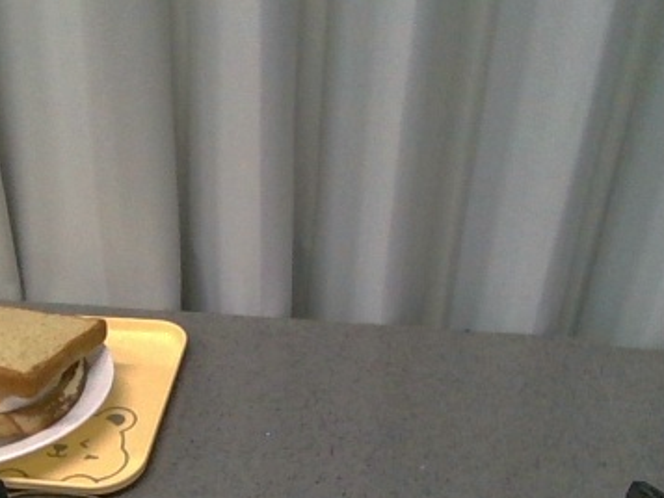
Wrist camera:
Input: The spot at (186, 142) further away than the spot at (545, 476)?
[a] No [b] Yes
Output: b
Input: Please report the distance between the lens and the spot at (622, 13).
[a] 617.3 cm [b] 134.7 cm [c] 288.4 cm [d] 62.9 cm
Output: d
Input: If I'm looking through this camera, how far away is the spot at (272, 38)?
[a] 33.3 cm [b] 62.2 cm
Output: b
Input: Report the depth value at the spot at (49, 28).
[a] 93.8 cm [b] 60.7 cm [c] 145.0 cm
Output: b
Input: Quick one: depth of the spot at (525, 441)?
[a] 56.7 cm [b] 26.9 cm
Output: a
